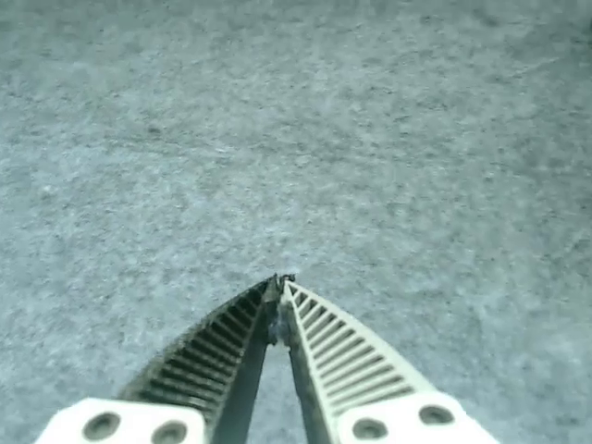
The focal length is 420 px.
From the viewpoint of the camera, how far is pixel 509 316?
0.154 m

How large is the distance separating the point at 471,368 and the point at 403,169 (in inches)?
3.33

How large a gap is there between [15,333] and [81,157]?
88 millimetres

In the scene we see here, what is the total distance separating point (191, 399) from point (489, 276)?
125 millimetres

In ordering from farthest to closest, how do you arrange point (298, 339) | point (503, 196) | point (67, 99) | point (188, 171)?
point (67, 99), point (188, 171), point (503, 196), point (298, 339)

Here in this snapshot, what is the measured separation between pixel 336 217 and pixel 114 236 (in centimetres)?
10.1

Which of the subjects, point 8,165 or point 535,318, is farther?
point 8,165

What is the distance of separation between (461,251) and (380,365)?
0.313 feet

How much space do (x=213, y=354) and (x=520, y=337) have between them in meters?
0.115

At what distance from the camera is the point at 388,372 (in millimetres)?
85

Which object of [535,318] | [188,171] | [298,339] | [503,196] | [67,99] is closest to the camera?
[298,339]

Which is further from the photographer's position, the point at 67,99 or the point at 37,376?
the point at 67,99

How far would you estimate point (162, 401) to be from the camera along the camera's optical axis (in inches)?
3.07

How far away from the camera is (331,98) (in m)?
0.205

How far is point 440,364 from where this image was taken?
15.1cm

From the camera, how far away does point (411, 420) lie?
70 millimetres

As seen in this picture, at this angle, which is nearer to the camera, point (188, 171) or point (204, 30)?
point (188, 171)

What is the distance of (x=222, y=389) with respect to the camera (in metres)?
0.084

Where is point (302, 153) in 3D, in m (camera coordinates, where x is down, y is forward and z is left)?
(-0.032, 0.195, -0.003)

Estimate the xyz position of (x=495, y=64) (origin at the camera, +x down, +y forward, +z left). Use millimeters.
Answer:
(-75, 201, -95)

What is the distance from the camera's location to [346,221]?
179mm

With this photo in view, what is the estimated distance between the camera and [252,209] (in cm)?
18.6

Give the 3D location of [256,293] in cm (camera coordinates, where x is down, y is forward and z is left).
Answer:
(2.0, 11.9, 1.1)
